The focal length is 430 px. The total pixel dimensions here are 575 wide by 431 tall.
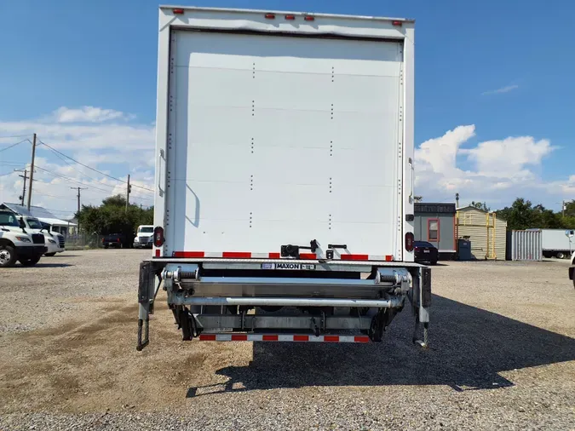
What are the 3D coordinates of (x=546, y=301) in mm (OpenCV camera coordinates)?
(6771, 2238, 11117)

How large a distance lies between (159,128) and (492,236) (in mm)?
33188

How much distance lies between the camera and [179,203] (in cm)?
454

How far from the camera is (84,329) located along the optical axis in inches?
283

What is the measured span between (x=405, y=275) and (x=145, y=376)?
3.26 meters

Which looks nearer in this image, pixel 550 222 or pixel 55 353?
pixel 55 353

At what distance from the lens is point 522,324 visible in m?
8.20

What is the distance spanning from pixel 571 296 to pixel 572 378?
8123 millimetres

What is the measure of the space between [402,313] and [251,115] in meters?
6.17

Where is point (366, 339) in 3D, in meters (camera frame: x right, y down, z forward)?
(0.85, 1.33, 4.56)

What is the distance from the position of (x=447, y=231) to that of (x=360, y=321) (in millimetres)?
25663

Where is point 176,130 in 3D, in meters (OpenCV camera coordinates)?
(-1.19, -0.91, 4.55)

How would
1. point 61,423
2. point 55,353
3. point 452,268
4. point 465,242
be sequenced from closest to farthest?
point 61,423
point 55,353
point 452,268
point 465,242

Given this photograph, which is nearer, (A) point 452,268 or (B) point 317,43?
(B) point 317,43

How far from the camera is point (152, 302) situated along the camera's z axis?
4406 mm

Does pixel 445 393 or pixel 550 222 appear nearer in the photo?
pixel 445 393

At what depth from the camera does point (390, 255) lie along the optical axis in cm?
462

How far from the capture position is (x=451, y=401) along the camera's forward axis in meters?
4.41

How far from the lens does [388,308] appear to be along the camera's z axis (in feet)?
15.0

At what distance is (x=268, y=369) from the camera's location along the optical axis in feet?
17.4

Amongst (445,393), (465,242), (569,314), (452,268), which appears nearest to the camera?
(445,393)

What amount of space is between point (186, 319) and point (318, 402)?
5.43ft

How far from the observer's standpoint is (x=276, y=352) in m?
6.00
